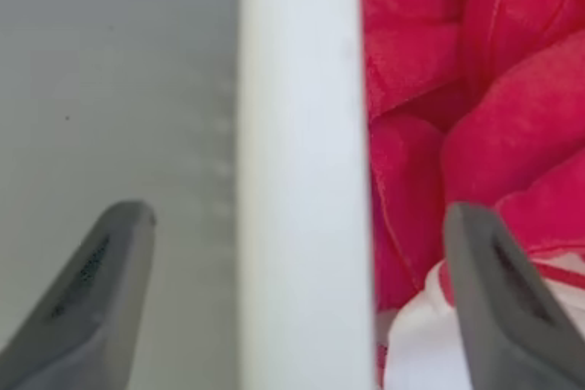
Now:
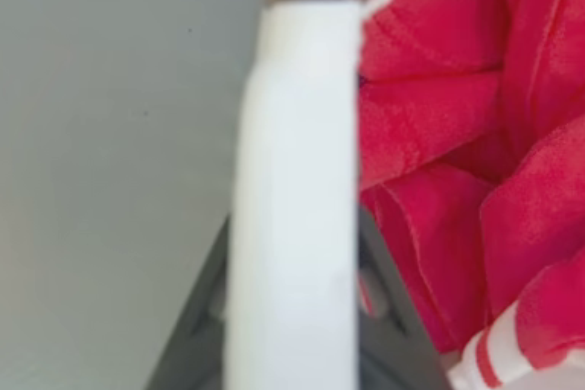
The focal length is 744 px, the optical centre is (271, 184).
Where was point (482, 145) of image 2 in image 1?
[443, 96]
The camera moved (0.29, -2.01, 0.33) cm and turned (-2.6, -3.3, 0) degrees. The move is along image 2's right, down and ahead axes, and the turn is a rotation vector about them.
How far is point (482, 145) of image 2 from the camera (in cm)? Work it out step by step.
Match in image 1: (443, 96)
Lens distortion: small
Without the rotation = (443, 96) rotated by (2.6, 3.3, 0) degrees = (490, 60)
Disparity in y = 60 - 145 = -85 px
Pixels from centre = 60 - 184 = -124 px
Depth = (focal length · move down - pixels from centre · move ahead) / disparity = (744 · (-2.01) - (-124) · 0.33) / (-85) = (-1495.44 - (-40.92)) / (-85) = -1454.52 / (-85) = 17.1 cm
